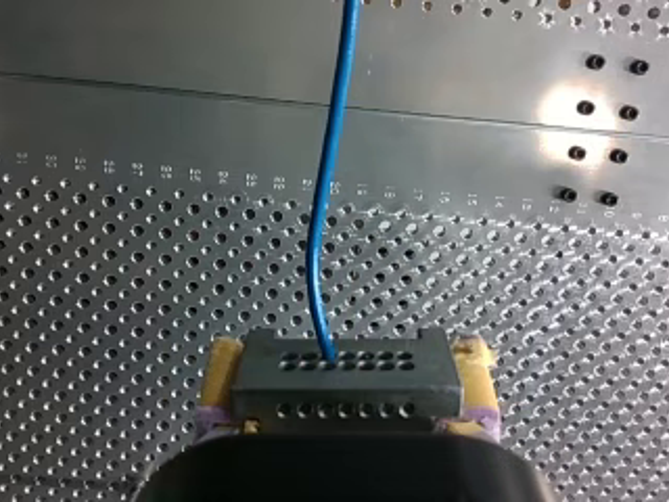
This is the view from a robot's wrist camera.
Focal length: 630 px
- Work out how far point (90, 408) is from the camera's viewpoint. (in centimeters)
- Estimated at 50.2 centimetres.
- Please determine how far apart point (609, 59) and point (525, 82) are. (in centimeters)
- Just about 5.7 centimetres.
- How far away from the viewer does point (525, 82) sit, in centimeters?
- Close to 43.6 centimetres.
